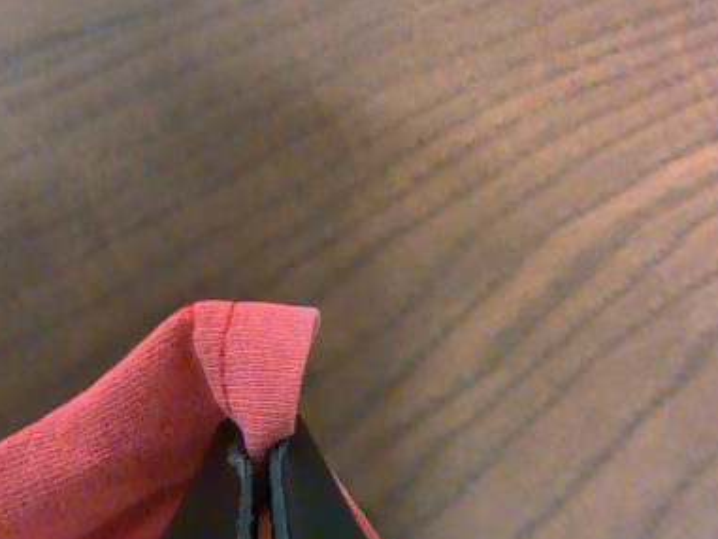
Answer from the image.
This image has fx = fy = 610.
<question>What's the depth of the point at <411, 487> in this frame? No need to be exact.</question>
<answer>11 centimetres</answer>
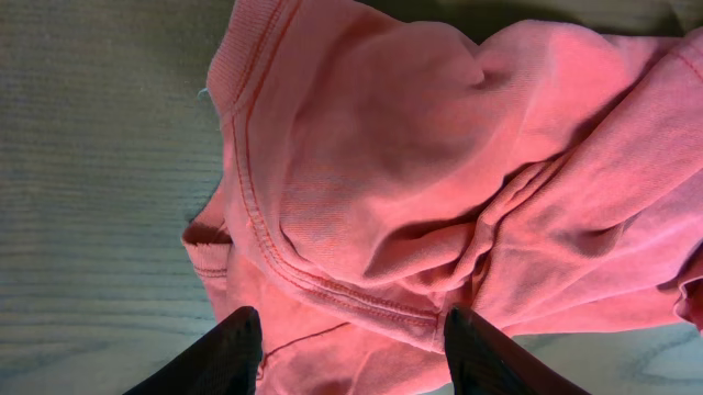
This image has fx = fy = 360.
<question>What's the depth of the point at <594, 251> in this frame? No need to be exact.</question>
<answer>16 centimetres</answer>
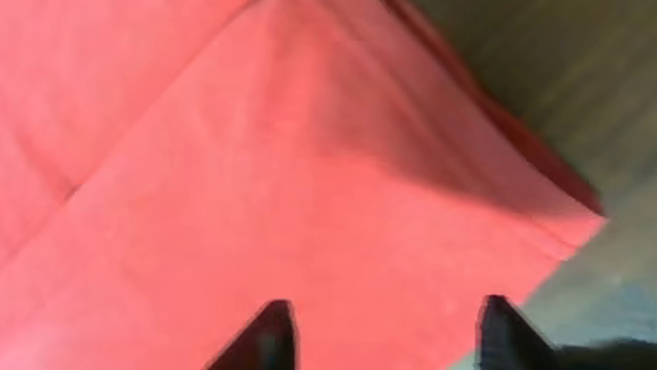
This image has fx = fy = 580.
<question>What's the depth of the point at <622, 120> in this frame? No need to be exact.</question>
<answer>16 centimetres</answer>
